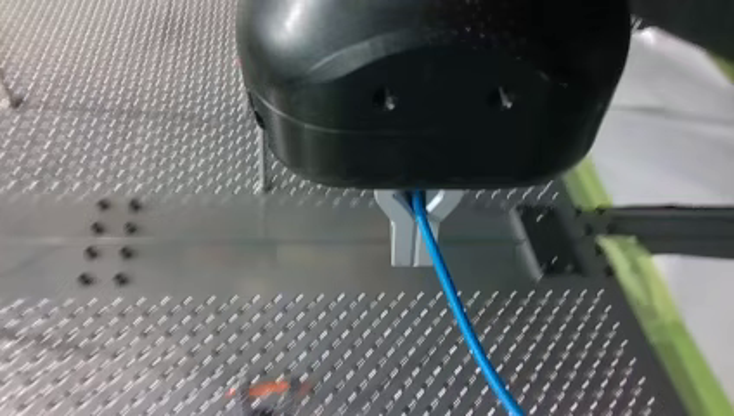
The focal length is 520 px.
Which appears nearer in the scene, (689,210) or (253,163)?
(253,163)

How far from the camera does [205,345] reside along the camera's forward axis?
1.492ft

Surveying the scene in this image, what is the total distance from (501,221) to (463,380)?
0.682 ft

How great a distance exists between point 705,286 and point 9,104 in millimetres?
809

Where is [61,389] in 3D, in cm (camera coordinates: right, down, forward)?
(-24.3, 13.3, 41.4)

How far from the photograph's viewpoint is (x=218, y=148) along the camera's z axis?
0.610 metres

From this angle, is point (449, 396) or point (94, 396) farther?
point (449, 396)

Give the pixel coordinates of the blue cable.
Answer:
(454, 304)

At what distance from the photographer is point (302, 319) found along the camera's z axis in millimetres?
486

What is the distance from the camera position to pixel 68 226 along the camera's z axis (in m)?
0.511

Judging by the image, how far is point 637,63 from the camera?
89.5cm

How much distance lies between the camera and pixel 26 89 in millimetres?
622

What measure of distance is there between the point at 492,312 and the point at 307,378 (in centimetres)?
19.5

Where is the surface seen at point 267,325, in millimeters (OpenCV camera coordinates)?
(-94, 95, 477)

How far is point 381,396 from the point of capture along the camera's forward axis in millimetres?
450

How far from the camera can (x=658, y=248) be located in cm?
62.1

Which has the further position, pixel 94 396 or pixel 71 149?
pixel 71 149

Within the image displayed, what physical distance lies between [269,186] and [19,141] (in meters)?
0.270
